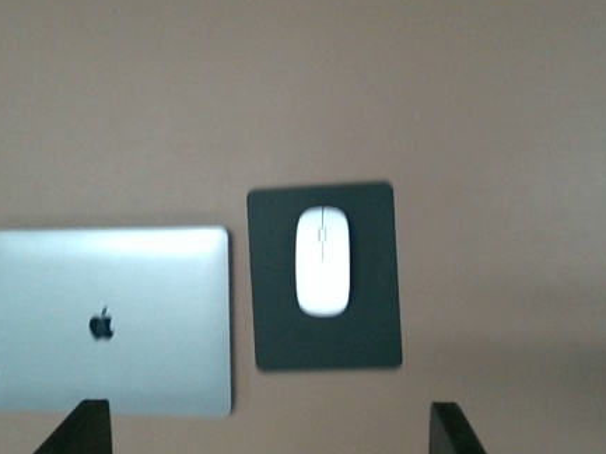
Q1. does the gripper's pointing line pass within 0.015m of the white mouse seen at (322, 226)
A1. no

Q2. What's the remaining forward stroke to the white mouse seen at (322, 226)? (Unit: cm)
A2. approximately 43.0cm

